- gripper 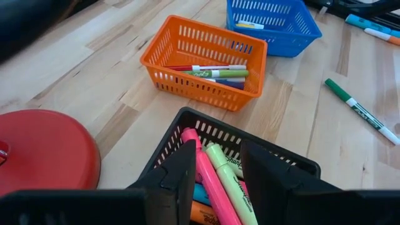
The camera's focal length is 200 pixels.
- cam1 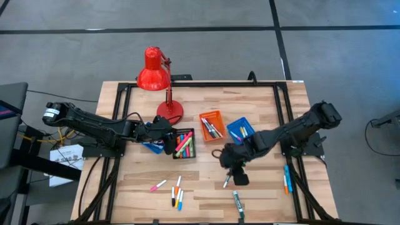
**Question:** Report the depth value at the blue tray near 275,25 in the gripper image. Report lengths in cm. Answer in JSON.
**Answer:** {"value_cm": 41.7}

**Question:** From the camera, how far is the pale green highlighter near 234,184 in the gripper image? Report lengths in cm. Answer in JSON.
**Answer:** {"value_cm": 19.6}

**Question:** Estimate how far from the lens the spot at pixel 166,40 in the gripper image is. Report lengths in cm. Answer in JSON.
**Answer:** {"value_cm": 31.0}

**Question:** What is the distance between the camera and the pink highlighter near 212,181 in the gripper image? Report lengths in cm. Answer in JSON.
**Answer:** {"value_cm": 19.7}

